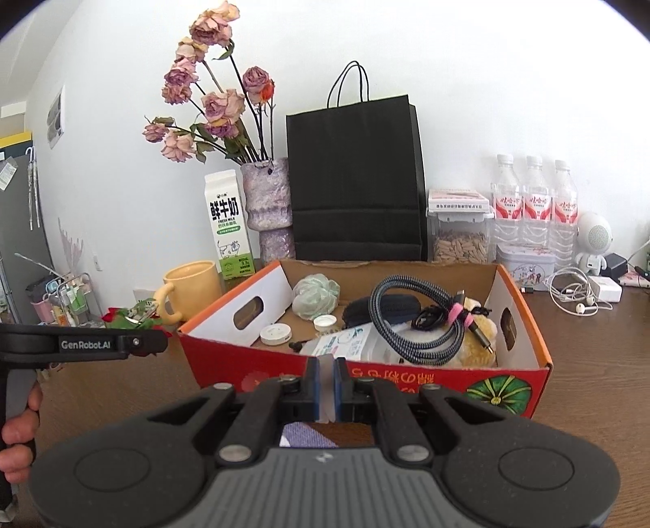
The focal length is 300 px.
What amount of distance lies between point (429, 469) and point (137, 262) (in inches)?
52.79

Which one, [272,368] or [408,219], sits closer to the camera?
[272,368]

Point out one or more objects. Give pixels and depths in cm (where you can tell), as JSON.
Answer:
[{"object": "round white puck", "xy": [276, 333], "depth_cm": 37.9}, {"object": "braided cable coil", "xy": [422, 320]}, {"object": "pale green mesh ball", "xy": [317, 294]}]

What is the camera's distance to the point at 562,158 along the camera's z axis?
0.41 meters

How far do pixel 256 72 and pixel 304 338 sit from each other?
1.528ft

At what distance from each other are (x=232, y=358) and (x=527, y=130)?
2.059ft

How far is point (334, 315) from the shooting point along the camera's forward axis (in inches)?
16.69

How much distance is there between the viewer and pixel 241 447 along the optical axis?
0.187 feet

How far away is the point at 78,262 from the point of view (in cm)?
142.2

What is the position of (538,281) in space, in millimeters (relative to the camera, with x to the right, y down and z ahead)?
(354, -20, 416)

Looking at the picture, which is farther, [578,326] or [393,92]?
[393,92]

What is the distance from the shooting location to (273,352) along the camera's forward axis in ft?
0.75

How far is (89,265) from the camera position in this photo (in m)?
1.35

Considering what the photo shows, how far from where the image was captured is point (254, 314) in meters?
0.40

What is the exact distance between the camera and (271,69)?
0.58 metres

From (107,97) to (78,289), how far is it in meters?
1.01

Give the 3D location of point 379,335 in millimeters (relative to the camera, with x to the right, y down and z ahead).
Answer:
(42, 33, 234)

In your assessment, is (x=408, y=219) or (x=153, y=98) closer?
(x=408, y=219)
